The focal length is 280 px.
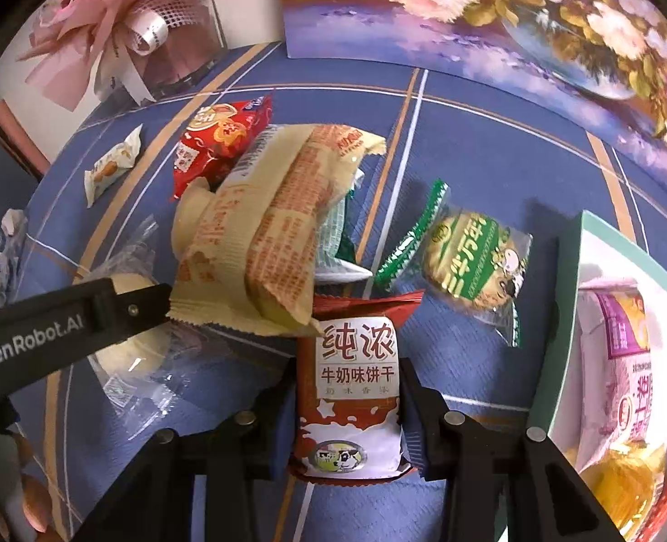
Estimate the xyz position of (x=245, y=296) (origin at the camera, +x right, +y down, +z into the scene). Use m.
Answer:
(-0.026, 0.007, 0.081)

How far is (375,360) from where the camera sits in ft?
0.32

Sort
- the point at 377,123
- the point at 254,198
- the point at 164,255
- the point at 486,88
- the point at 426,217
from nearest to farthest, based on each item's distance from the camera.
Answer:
the point at 254,198, the point at 426,217, the point at 164,255, the point at 377,123, the point at 486,88

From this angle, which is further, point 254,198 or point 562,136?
point 562,136

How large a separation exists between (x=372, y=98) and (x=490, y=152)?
10.7 centimetres

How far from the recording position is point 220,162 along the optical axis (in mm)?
144

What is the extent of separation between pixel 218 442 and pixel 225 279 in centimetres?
4.8

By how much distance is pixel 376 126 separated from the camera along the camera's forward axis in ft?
0.62

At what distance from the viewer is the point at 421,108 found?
19.5 cm

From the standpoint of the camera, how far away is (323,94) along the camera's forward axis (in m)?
0.21

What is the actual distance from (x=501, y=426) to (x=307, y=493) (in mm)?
100

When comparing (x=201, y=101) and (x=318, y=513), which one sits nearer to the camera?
(x=318, y=513)

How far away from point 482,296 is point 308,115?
0.19 metres

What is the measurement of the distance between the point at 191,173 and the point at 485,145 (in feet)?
0.68

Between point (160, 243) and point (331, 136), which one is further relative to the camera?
point (160, 243)

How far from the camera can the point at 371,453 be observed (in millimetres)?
86

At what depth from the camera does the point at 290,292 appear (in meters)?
0.08

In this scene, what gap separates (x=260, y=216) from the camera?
0.273ft

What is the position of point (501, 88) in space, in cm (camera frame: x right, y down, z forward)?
(17.1, -19.6, 20.7)

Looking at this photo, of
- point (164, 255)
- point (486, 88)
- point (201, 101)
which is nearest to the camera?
point (164, 255)

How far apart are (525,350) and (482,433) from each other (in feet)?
0.26

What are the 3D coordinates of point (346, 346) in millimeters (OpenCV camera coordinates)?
(5, 28, 102)

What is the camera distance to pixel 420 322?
12.9 cm
